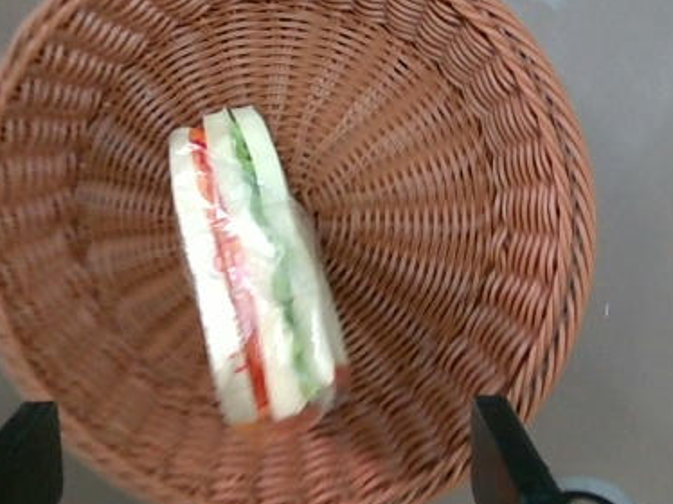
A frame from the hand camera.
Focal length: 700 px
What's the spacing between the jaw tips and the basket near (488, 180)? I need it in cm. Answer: Estimated at 22 centimeters.
